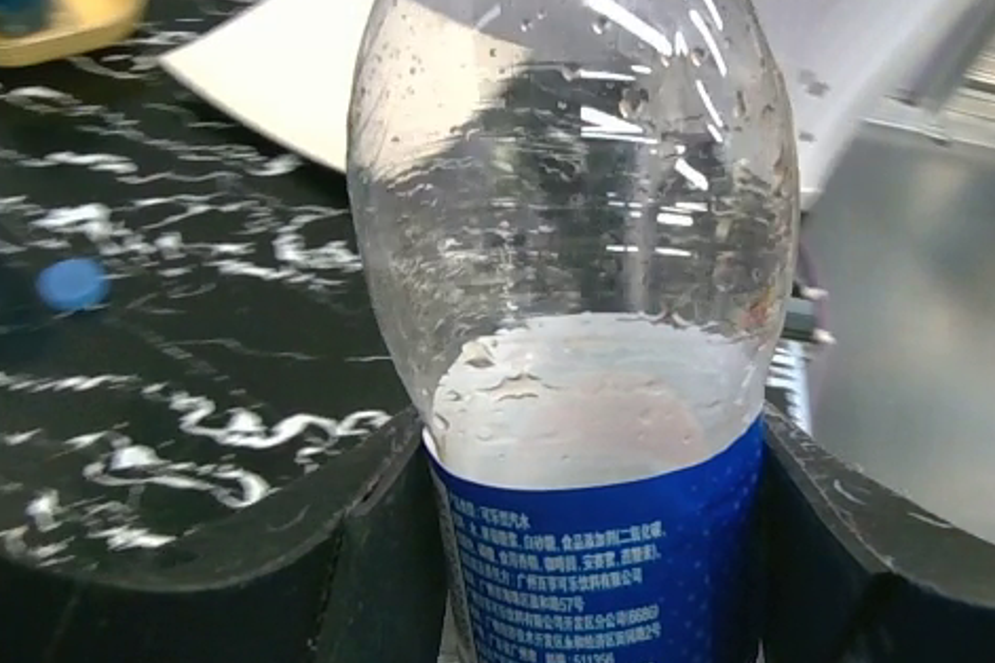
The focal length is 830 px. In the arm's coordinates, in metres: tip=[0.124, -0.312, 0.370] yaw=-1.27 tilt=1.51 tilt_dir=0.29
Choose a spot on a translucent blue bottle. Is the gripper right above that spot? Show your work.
Translucent blue bottle: pixel (575, 159)
Going straight down, the gripper lands at: (607, 416)
Error right in the picture: about -0.016 m
Error up in the picture: about -0.009 m, ignoring height (the point only appears above the landing spot because of the viewpoint)
Picture right, in the arm's axes = (cos(yaw), sin(yaw)) = (cos(-1.27), sin(-1.27)) = (0.296, -0.955)
Picture up, in the arm's axes = (-sin(yaw), cos(yaw)) = (0.955, 0.296)
Move = error right * picture right + error up * picture up = -0.016 * (0.296, -0.955) + (-0.009) * (0.955, 0.296) = (-0.013, 0.013) m
New position = tip + move = (0.124, -0.312) + (-0.013, 0.013) = (0.111, -0.299) m
Length of the move = sqrt((-0.013)^2 + 0.013^2) = 0.018 m
Lined up (within 0.02 m)? 0.018 < 0.02, so yes
